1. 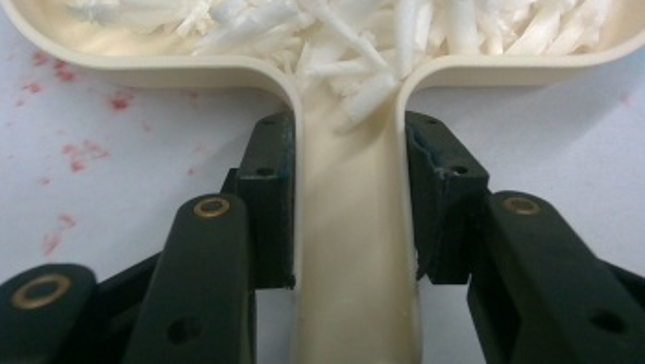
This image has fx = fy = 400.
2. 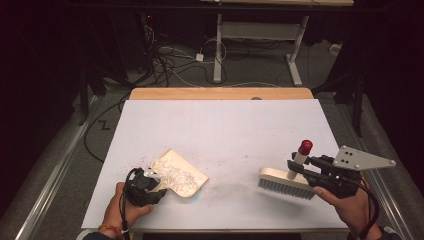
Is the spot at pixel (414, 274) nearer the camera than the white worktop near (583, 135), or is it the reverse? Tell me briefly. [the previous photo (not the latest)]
The spot at pixel (414, 274) is closer to the camera.
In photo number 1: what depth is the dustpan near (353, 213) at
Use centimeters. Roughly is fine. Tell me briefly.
That's 10 centimetres.
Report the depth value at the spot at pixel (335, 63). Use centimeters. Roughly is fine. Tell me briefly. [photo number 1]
Somewhere near 10 centimetres.
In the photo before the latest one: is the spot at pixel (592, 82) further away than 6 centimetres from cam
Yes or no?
Yes
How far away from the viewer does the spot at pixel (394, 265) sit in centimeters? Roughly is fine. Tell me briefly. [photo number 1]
Around 9 centimetres.
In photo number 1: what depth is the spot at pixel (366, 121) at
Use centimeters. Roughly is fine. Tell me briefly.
I'd say 10 centimetres.
